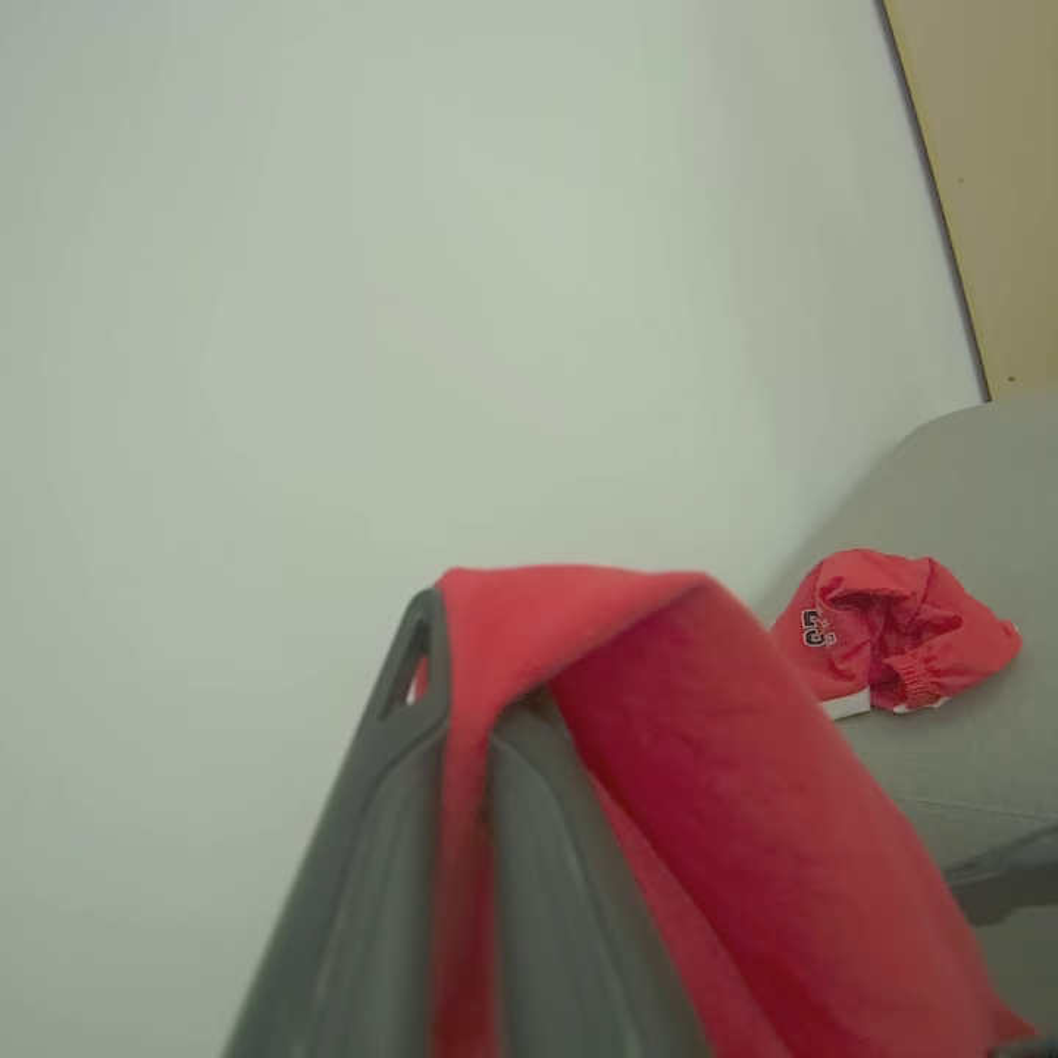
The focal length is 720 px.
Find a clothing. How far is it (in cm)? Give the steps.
Pixel: (891, 641)
Opposite edges: (834, 554), (943, 700)
Size in pixels = sqrt((943 - 834)^2 + (700 - 554)^2) = 182 px
Actual size: about 13.5 cm
Distance = focal length * actual size / size in pixels = 720 * 13.5 / 182 = 53.4 cm
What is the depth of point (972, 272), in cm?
158.7
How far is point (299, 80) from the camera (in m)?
0.579
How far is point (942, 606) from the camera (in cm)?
56.5
